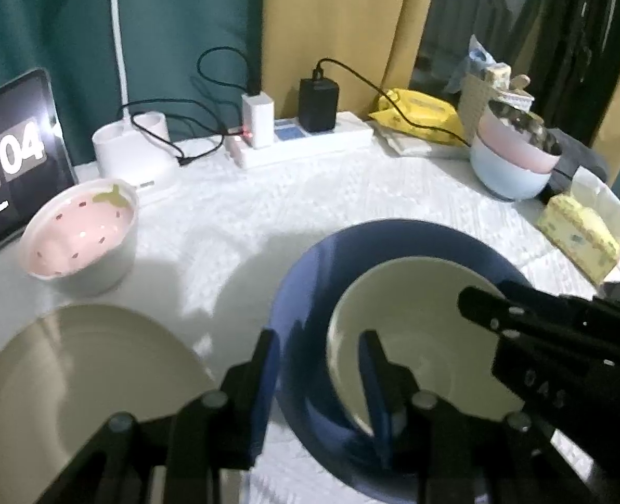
At what distance from the camera does the spot at 54,131 appear?
258mm

What's the length of the vector from the spot at 54,131 to the spot at 56,192?
72mm

Checking: how far is the spot at 56,192 from my camera right now?
276mm

What is the Euclidean distance between the spot at 439,0 and the spot at 49,339?
987mm

What's the camera-distance offset of the spot at 439,0 beyond the spot at 224,244?
310mm

Say how far the spot at 136,162 is from the spot at 262,403.
327mm

distance from camera to the spot at 49,339?
162mm

Need the closer of the spot at 136,162 and the spot at 262,403 to the camera.
The spot at 262,403

